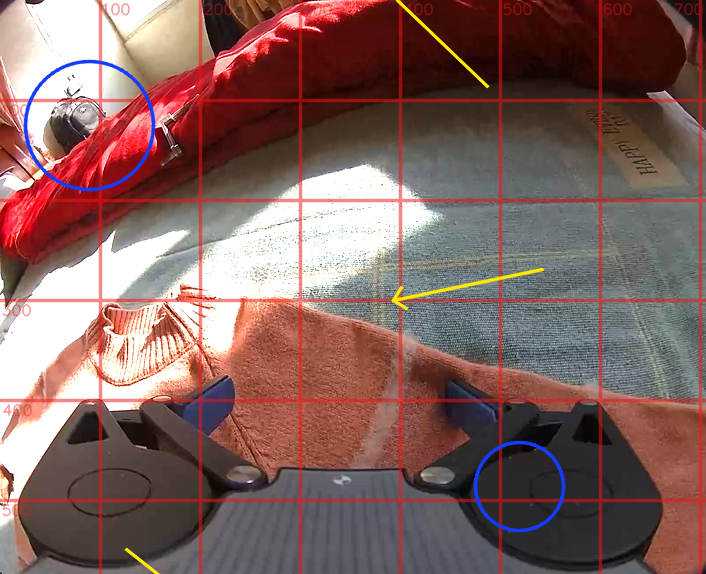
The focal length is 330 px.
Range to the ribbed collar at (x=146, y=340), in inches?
9 inches.
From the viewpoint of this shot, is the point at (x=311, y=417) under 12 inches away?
Yes.
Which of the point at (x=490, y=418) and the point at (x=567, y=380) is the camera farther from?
The point at (x=567, y=380).
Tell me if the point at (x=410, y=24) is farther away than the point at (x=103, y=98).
No.
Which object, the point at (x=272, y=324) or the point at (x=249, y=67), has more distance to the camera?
The point at (x=249, y=67).
